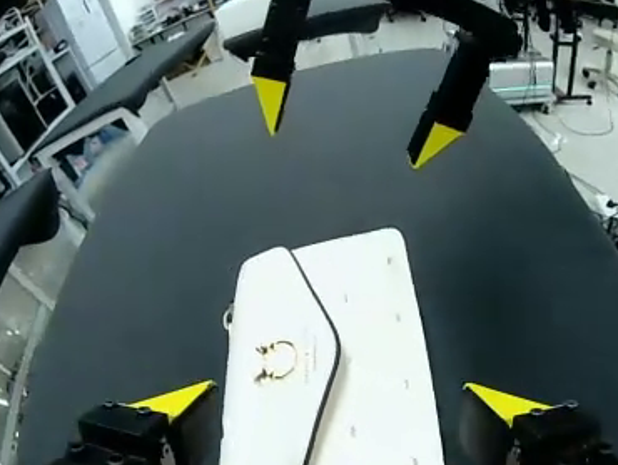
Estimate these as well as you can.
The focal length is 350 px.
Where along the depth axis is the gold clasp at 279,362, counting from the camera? Maybe 21.1 cm.
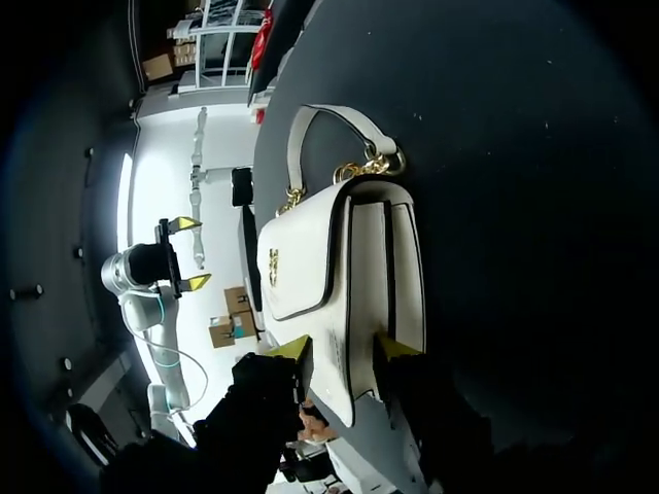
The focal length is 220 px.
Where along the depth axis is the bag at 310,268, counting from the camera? Maybe 11.0 cm.
